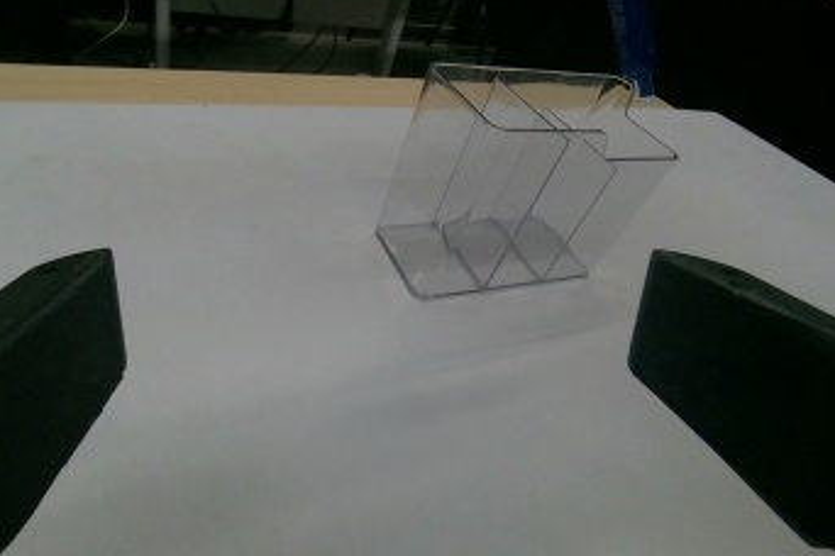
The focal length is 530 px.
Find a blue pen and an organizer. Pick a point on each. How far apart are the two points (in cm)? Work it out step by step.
Blue pen: at (631, 37), depth ≈ 19.6 cm
Organizer: at (531, 169), depth ≈ 23.0 cm
Offset in the image plane ≈ 5.0 cm
Depth offset = 23.0 - 19.6 = 3.4 cm
Distance = sqrt(offset in the image plane^2 + depth offset^2) = sqrt(5.0^2 + 3.4^2) = 6.0 cm
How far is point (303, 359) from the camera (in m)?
0.231
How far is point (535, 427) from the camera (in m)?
0.231
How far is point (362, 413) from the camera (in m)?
0.218
